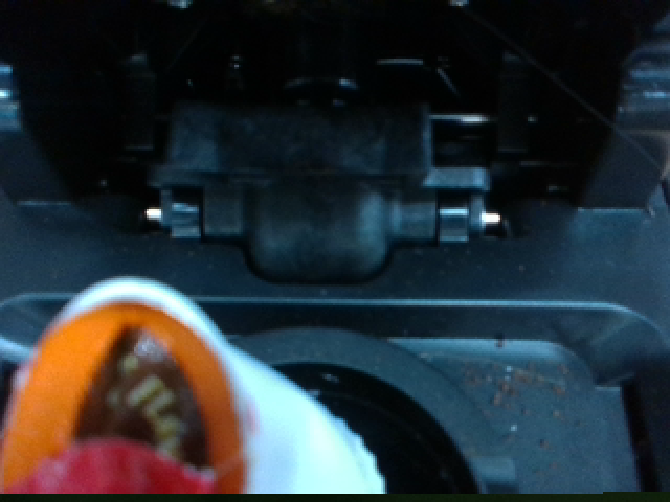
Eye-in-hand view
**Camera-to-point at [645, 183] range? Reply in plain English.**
The depth of the point at [645, 183] is 0.100 metres.

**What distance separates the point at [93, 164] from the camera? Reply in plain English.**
Looking through the camera, the point at [93, 164] is about 0.112 metres away.

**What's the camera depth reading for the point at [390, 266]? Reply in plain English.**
Relative to the camera, the point at [390, 266] sits at a depth of 0.100 metres.

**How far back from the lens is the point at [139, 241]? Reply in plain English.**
The range from the camera to the point at [139, 241] is 0.103 metres.

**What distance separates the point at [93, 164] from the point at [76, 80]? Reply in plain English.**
The 3D distance between the point at [93, 164] and the point at [76, 80] comes to 0.015 metres.

